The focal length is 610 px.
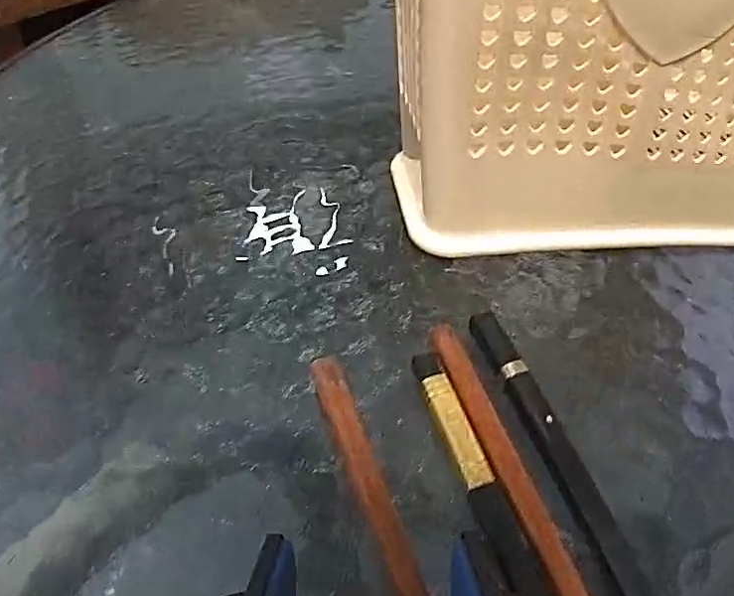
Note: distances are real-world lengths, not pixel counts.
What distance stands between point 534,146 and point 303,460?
0.110 meters

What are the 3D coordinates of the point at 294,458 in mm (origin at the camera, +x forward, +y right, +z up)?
(145, -18, -39)

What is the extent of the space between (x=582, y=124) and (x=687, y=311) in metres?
0.070

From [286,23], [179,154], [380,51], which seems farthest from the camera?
[286,23]

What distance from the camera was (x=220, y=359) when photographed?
0.169m

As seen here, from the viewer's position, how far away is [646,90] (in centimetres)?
15.5

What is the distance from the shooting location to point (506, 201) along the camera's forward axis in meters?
0.185

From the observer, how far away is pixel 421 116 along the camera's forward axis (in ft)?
0.557

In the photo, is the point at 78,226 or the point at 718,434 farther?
the point at 78,226

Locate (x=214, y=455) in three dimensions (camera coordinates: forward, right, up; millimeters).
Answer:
(146, -39, -39)

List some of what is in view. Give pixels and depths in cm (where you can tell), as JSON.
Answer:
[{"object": "brown chopstick", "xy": [378, 510], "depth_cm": 13.3}, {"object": "glass table", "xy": [31, 321]}, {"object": "cream utensil basket", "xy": [607, 13], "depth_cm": 13.8}]

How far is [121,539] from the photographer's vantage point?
0.424ft

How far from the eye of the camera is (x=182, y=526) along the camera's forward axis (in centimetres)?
13.2

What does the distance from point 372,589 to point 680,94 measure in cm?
15.8

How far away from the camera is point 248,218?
21.5 cm

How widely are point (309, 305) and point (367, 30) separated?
24.0 cm

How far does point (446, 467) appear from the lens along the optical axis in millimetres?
142

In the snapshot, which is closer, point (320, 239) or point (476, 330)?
point (476, 330)
